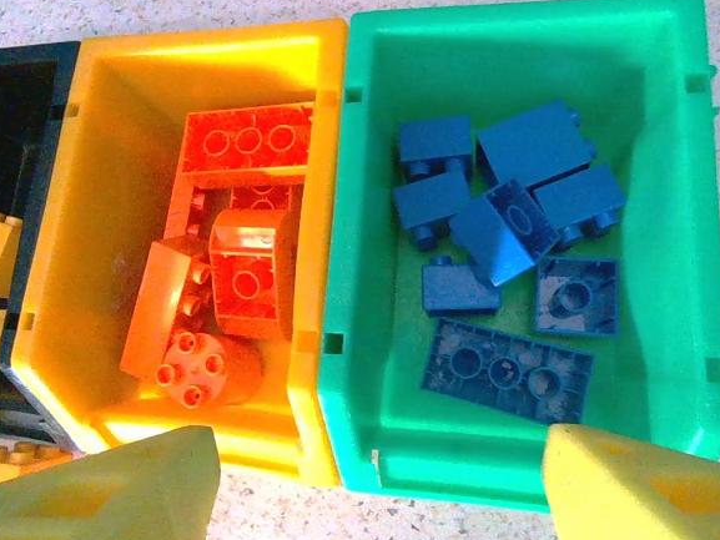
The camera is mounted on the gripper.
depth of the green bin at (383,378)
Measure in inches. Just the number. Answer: 8.4
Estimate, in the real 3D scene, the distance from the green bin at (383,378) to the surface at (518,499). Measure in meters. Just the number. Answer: 0.071
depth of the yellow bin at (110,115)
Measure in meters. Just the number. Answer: 0.215
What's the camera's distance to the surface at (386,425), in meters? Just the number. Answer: 0.212
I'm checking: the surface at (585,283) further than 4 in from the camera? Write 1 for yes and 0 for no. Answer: 1
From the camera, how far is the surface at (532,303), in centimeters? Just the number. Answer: 21.3
